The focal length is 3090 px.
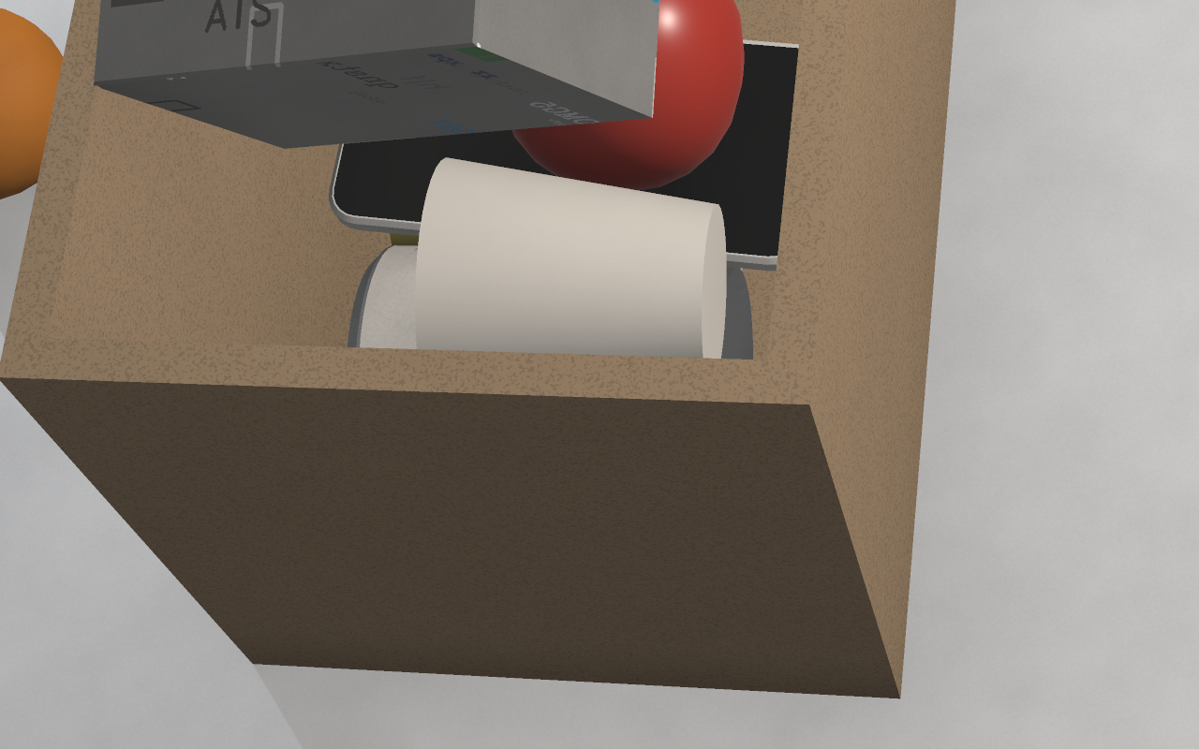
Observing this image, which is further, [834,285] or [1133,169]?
[1133,169]

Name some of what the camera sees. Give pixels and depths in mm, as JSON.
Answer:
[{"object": "cup", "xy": [566, 267], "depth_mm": 827}]

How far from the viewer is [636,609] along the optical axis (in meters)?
0.861

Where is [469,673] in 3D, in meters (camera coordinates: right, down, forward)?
(-0.039, 0.091, 0.935)

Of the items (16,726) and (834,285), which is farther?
(16,726)

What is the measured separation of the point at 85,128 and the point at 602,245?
0.142 meters

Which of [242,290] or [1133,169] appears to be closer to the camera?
[242,290]

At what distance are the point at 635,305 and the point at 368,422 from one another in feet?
0.337

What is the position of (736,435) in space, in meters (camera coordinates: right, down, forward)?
(0.033, 0.015, 0.734)

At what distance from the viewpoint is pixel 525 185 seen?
0.843 m

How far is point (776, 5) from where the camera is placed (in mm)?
1009

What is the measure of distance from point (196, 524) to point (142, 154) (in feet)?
0.334

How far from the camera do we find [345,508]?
0.812 m

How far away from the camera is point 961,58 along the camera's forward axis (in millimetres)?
991

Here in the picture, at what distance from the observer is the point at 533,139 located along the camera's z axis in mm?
862

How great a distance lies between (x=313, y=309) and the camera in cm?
96.4

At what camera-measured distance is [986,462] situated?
93.4 centimetres

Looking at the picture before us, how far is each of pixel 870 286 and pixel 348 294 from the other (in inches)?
9.34
